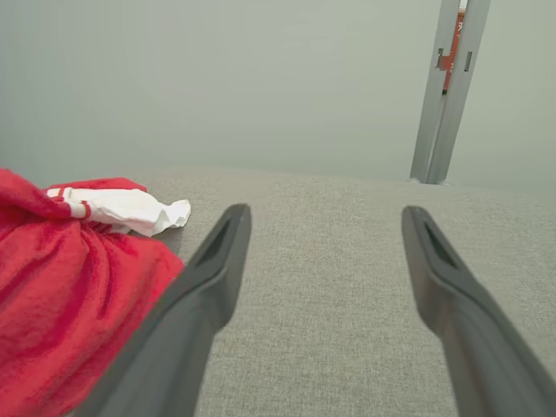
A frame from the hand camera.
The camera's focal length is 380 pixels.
what depth is pixel column 195, row 61 at
Roughly is fine. Reply in plain English.
Estimated at 0.72m.

how far away is pixel column 537, row 244 from the camera in this shot
Roughly is fine. Reply in plain English.
Looks like 0.34m.

How far away does pixel column 303, row 55 sit from the point where this was shot? Roughly is fine. Reply in plain English.
Close to 0.68m.

Where along the depth axis is pixel column 310, row 125, counting from the camera? Roughly is fine. Reply in plain English.
Estimated at 0.75m.

